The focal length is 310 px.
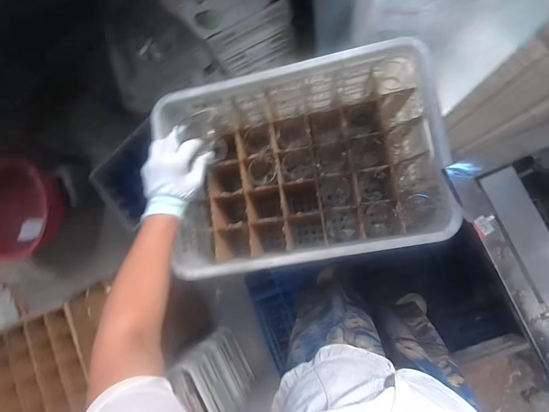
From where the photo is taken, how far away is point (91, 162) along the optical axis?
2.190 metres

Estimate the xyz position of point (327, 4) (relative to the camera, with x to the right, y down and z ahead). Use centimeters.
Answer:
(19.5, -74.0, 113.9)

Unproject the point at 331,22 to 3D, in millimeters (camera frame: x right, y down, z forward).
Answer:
(231, -743, 1259)

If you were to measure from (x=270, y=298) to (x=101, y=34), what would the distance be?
1.750 meters

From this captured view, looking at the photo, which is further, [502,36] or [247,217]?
[502,36]

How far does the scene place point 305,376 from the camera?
0.540m

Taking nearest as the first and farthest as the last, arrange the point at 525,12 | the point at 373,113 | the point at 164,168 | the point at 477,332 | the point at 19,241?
the point at 164,168 → the point at 373,113 → the point at 477,332 → the point at 525,12 → the point at 19,241

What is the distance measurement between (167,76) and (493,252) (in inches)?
60.11

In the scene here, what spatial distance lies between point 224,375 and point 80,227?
3.843 feet

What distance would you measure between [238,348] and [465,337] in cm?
107.3

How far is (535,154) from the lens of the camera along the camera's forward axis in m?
0.575

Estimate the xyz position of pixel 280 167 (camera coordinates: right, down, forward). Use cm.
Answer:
(1.4, -9.1, 72.4)

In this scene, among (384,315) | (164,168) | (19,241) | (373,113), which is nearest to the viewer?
(164,168)

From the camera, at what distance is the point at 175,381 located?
3.754ft

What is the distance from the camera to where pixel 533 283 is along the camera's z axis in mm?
549

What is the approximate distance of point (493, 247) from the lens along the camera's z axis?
0.561m

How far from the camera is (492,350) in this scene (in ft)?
4.032

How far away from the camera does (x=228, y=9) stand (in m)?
1.356

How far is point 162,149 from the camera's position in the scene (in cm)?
51.2

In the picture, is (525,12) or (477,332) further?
(525,12)

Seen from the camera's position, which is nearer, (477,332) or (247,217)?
(247,217)

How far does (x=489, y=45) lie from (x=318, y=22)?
103.1 centimetres

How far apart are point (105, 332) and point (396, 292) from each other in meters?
1.311
